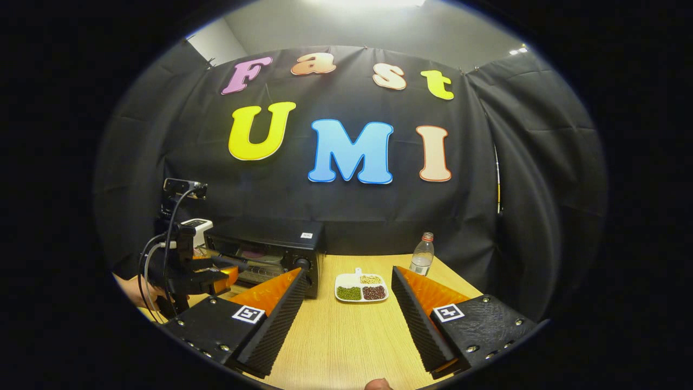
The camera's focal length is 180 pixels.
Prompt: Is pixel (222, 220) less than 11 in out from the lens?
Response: No.

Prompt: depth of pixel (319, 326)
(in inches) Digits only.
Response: 11.1

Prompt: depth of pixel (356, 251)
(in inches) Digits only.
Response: 27.1

